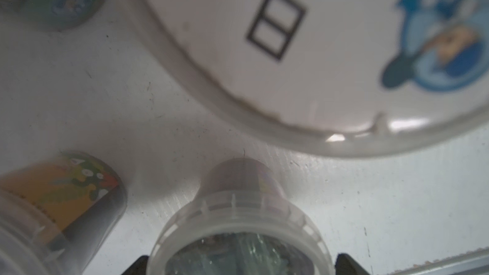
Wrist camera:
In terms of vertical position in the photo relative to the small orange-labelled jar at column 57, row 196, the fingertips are further down.
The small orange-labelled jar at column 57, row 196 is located 8.1 centimetres from the end effector's fingertips.
